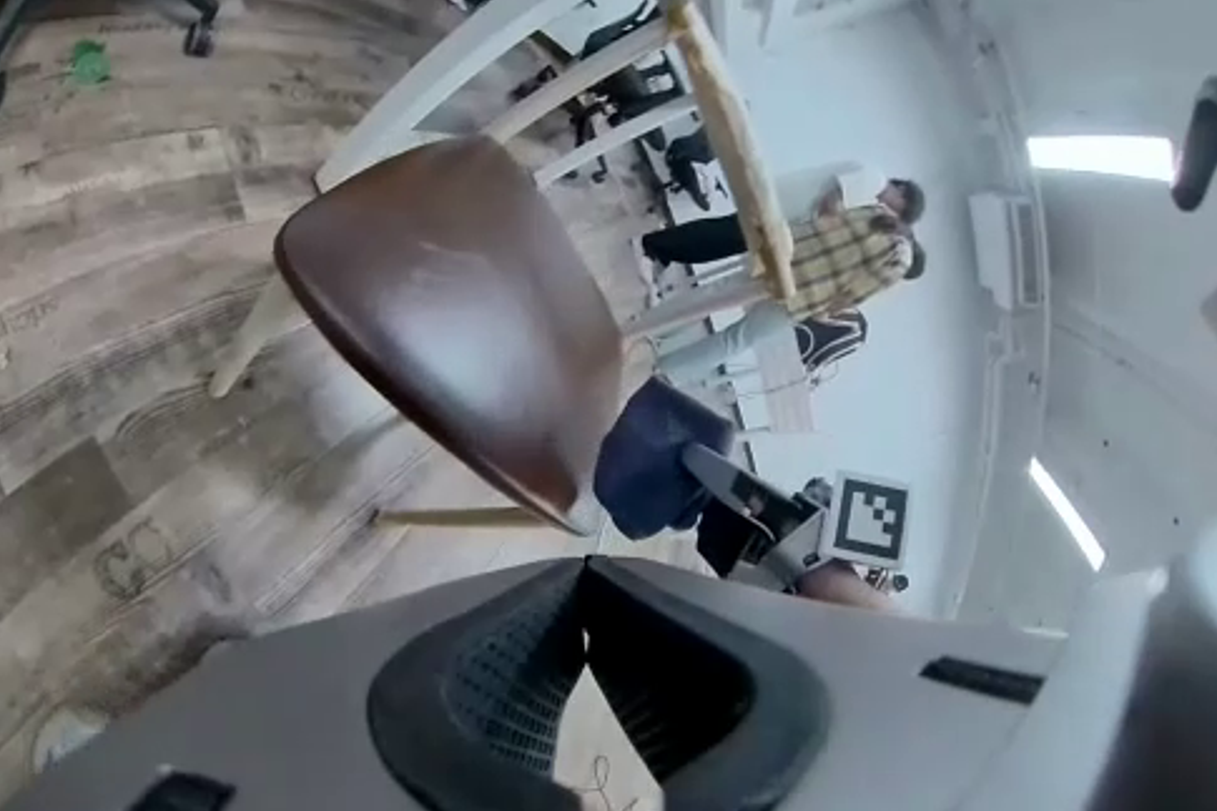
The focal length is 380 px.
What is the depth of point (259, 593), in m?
0.390
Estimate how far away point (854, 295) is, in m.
1.539
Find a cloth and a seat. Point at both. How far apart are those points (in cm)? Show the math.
Cloth: at (658, 458), depth ~ 33.4 cm
Seat: at (455, 325), depth ~ 28.6 cm
Gap in the image plane ~ 20.2 cm
Depth gap = 33.4 - 28.6 = 4.8 cm
Total distance = sqrt(gap in the image plane**2 + depth gap**2) = sqrt(20.2**2 + 4.8**2) = 20.8 cm
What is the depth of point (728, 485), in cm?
28.8
